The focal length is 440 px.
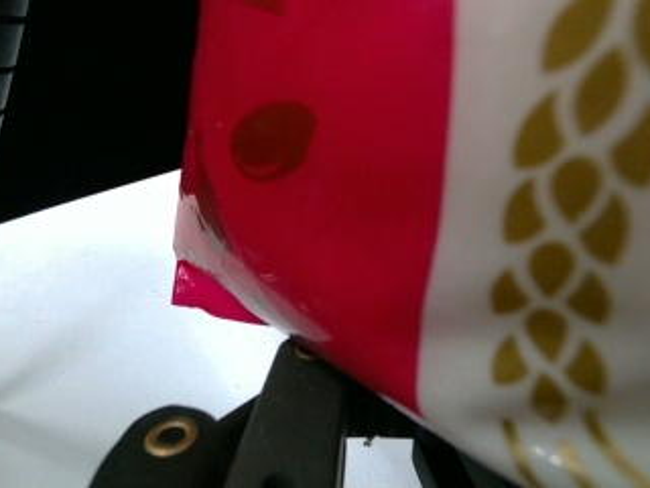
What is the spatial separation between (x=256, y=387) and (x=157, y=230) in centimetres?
16.8

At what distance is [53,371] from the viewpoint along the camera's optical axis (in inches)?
8.70

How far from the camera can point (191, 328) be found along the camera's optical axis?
240mm

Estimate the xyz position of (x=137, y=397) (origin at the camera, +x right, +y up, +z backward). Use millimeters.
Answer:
(-88, -72, -205)

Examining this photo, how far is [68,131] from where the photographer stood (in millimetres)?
708

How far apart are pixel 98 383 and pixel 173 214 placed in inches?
6.18

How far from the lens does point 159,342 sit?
232 millimetres

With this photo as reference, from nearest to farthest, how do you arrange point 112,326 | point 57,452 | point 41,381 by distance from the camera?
point 57,452 → point 41,381 → point 112,326

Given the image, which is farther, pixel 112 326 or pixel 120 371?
pixel 112 326

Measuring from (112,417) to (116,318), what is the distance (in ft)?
0.224

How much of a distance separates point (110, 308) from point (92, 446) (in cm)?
9.1

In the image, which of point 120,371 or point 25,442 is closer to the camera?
point 25,442

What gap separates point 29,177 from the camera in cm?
72.4

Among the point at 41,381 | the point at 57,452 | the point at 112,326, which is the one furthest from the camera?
the point at 112,326

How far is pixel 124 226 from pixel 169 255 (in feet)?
0.201

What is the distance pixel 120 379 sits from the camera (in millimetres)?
214

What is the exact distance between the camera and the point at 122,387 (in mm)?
210

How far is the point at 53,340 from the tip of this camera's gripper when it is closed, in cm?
20.6

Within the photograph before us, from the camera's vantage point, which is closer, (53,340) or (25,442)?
(25,442)

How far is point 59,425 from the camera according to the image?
0.641 feet

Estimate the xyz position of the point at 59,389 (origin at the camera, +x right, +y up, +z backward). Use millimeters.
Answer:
(-130, -71, -212)

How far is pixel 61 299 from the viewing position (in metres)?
0.267

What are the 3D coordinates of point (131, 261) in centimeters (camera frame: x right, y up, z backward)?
(-13.1, -1.2, -29.4)

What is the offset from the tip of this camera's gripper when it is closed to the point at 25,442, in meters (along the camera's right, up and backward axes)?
(-0.138, -0.080, -0.077)
